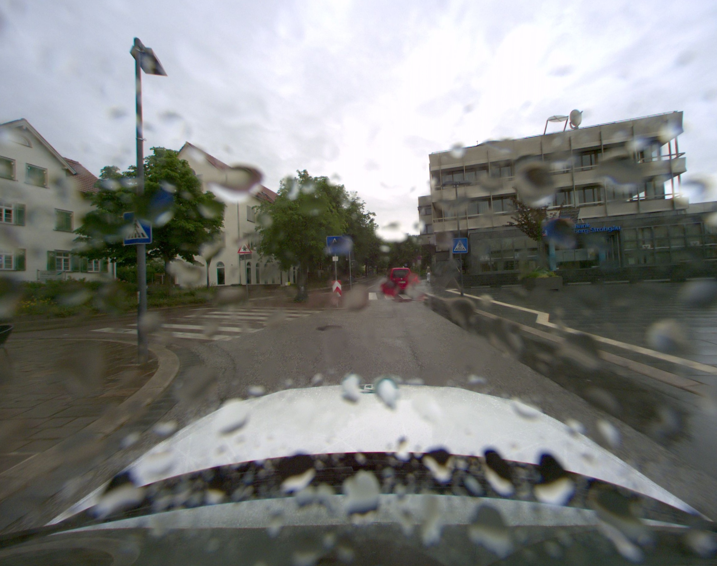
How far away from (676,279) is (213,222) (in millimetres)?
28407

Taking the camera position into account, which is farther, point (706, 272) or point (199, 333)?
point (706, 272)

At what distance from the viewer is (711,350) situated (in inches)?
189

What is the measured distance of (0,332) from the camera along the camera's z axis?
505 cm

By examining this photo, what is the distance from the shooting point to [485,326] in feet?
26.3

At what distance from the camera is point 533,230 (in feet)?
54.8

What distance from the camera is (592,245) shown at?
1051 inches

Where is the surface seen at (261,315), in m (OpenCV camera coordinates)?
(-3.81, 1.27, 11.89)

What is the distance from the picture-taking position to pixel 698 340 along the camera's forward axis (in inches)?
211

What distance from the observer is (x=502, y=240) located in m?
26.3

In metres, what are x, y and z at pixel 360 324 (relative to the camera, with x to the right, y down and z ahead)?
(0.07, 1.23, 9.05)

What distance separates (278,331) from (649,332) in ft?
28.6

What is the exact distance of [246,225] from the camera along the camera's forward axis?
31.9 m

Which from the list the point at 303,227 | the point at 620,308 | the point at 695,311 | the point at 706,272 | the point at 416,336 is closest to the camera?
the point at 416,336

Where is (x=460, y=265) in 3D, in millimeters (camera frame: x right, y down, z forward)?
(17906, -3095, 51235)

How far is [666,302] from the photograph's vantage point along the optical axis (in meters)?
9.73

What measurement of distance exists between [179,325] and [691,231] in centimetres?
3462

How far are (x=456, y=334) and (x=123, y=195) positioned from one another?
734 centimetres

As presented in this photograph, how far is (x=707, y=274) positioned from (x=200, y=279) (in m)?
39.6

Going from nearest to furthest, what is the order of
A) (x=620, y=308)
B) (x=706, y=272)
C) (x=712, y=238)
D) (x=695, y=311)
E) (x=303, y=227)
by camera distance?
(x=695, y=311), (x=620, y=308), (x=303, y=227), (x=706, y=272), (x=712, y=238)

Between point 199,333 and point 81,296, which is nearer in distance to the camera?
point 199,333

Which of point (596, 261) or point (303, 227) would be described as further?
point (596, 261)

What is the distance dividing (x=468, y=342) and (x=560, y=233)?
24365 mm
